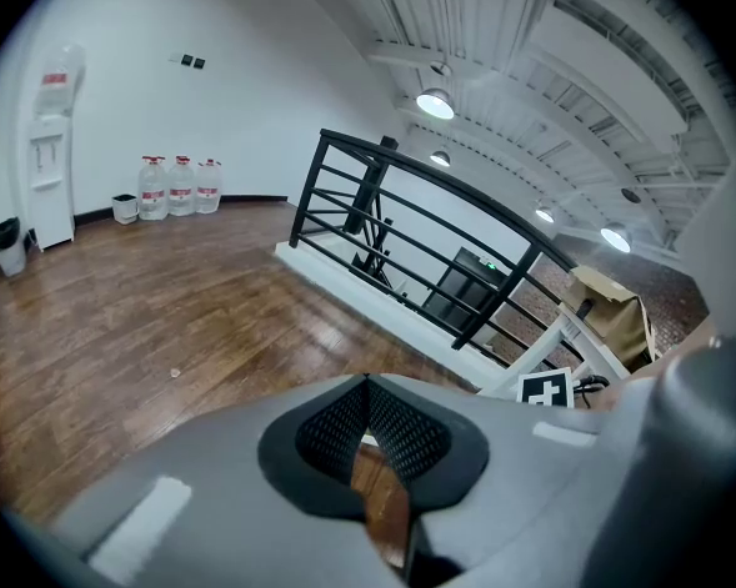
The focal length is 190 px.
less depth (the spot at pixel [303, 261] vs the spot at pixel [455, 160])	The spot at pixel [303, 261]
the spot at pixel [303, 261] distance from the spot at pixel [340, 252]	0.78 meters
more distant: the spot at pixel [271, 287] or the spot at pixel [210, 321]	The spot at pixel [271, 287]
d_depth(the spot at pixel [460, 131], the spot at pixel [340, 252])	0.98 meters
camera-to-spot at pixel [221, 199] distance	1.66 meters
